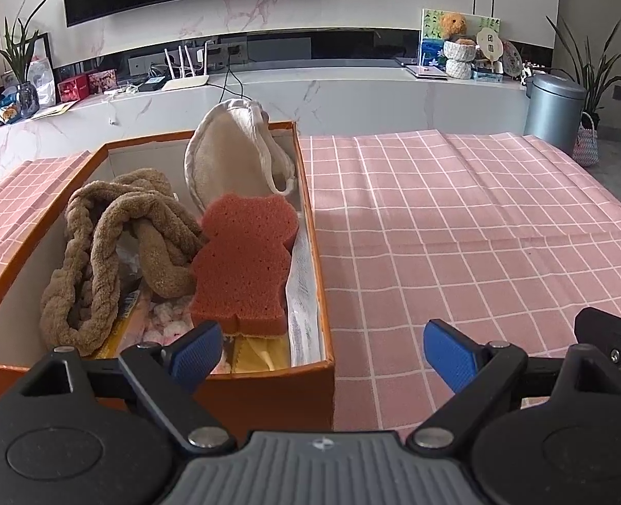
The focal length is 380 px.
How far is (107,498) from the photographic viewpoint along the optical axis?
4.4cm

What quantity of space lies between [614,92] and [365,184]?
7.036ft

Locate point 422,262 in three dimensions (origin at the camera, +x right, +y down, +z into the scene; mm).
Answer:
(110, 10, 365)

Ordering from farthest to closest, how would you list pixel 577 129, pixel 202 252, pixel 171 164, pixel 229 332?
pixel 577 129, pixel 171 164, pixel 202 252, pixel 229 332

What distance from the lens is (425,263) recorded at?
364mm

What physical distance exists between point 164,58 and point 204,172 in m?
1.501

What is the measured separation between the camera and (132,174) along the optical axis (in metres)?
0.324

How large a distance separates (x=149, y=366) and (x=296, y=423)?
99 mm

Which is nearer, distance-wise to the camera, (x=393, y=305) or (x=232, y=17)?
(x=393, y=305)

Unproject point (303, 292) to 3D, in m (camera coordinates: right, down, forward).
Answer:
(-0.004, 0.024, 0.227)

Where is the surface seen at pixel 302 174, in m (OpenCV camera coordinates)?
(-0.006, -0.058, 0.279)

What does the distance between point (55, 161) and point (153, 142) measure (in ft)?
1.477

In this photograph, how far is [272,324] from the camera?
0.765ft

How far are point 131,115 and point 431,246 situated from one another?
1477 mm

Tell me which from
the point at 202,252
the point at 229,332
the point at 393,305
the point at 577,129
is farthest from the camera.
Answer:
the point at 577,129

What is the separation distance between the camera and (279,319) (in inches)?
9.16

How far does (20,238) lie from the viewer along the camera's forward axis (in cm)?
42.3

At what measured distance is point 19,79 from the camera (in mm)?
1316

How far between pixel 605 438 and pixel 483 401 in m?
0.028

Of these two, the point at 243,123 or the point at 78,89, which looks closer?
the point at 243,123

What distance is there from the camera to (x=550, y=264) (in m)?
0.349

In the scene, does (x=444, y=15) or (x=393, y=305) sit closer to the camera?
(x=393, y=305)

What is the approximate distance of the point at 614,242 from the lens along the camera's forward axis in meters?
0.370
